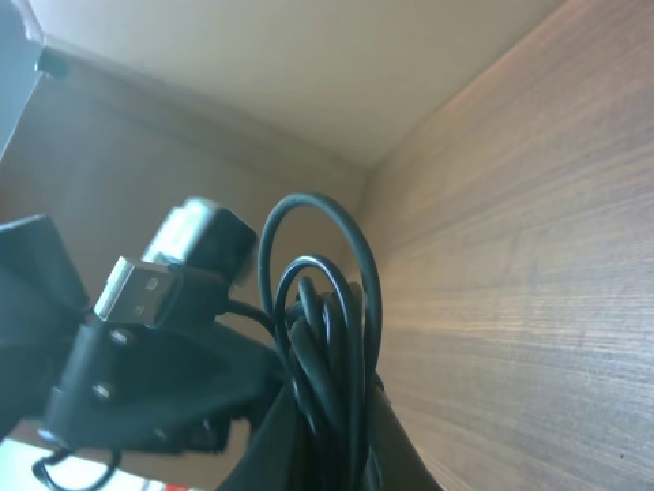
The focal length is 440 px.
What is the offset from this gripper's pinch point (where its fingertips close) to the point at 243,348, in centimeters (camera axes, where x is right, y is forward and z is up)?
(-3.5, 8.4, -0.7)

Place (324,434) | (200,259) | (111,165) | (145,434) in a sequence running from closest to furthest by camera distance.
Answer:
(324,434), (145,434), (200,259), (111,165)

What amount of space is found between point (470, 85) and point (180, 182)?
24.47 inches

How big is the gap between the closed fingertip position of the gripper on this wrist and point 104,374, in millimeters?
106

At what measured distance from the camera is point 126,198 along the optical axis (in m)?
0.933

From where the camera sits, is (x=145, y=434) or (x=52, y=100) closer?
(x=145, y=434)

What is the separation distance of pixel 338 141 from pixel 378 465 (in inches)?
36.99

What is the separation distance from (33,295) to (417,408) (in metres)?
0.375

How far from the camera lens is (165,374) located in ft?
0.551

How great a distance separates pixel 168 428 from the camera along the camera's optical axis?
0.535ft

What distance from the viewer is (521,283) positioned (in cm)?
38.2

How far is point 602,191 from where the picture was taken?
330mm

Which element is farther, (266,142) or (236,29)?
(266,142)

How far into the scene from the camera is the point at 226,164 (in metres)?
0.981

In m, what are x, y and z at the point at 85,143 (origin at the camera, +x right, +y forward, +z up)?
(-0.509, 0.936, 0.214)

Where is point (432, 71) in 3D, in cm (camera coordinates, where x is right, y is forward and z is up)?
(16.2, 66.8, 26.5)

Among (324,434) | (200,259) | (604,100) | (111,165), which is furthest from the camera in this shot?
(111,165)

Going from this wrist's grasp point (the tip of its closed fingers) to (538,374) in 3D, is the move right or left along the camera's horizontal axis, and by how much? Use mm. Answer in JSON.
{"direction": "right", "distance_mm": 157}

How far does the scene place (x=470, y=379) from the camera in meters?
0.401

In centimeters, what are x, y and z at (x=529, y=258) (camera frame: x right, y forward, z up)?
(17.8, 38.4, -1.2)

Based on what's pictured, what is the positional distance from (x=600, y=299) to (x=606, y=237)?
4.7 cm

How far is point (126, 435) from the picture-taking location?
6.24 inches

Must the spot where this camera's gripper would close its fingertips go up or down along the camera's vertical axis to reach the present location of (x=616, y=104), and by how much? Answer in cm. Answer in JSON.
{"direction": "up", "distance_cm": 14.9}

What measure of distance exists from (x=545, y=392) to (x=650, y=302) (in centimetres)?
9.6

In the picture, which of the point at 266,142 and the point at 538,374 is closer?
the point at 538,374

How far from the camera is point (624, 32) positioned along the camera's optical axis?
0.369 m

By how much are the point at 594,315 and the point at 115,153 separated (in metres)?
0.936
